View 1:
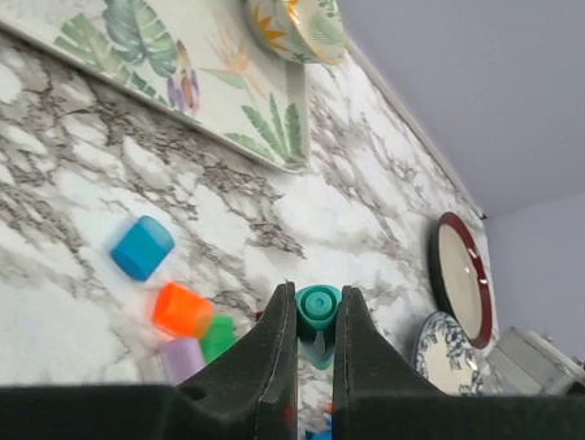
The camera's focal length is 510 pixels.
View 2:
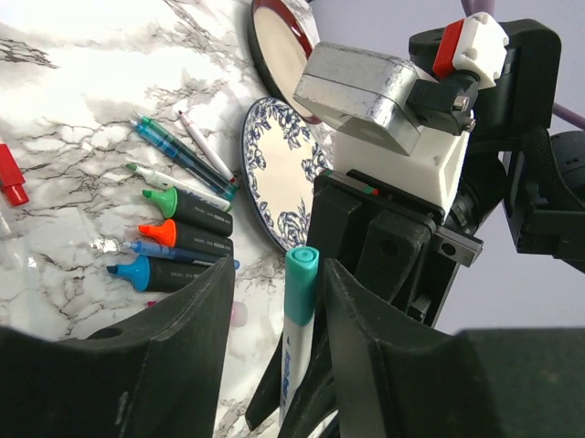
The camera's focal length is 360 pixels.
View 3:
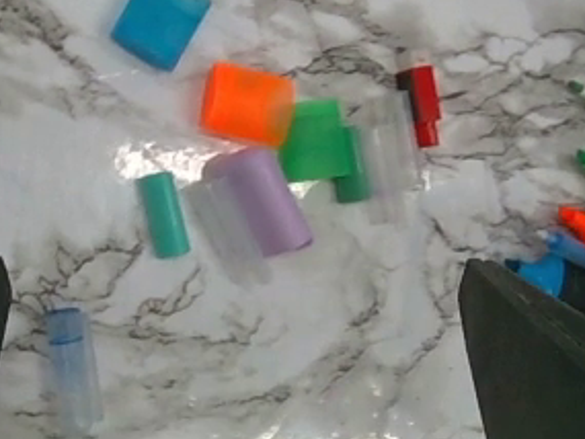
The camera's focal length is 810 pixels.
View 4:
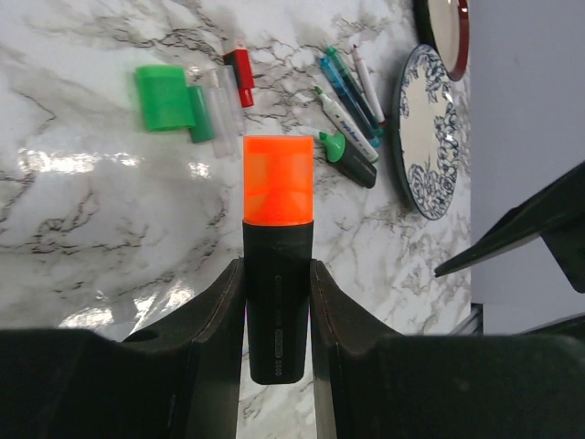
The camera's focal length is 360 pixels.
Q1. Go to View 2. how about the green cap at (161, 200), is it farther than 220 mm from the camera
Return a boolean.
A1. True

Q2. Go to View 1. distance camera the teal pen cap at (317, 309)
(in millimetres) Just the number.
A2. 125

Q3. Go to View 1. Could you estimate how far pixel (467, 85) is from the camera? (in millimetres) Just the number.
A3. 735

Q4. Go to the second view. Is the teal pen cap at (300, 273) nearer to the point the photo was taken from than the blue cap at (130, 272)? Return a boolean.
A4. True

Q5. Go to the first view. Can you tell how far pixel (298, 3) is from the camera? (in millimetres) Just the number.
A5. 508

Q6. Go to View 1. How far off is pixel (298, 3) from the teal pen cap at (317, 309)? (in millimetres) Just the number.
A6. 449

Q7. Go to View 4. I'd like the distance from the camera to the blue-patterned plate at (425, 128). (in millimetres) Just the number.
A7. 477

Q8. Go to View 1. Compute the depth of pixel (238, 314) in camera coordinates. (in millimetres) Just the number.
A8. 361

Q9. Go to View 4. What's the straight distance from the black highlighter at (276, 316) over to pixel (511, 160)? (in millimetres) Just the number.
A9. 697

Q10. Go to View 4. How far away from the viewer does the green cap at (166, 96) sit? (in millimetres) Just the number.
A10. 180

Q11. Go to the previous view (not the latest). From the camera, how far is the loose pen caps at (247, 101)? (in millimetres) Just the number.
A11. 294

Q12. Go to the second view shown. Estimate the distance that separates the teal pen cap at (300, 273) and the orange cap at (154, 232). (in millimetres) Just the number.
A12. 178

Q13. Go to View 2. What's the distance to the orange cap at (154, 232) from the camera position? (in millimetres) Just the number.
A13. 269

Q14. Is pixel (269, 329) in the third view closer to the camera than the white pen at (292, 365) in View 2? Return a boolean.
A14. False

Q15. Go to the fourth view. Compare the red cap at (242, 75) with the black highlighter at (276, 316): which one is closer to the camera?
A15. black highlighter

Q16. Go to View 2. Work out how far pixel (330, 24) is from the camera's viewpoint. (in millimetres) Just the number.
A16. 787

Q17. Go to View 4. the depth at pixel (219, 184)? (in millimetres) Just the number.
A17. 223

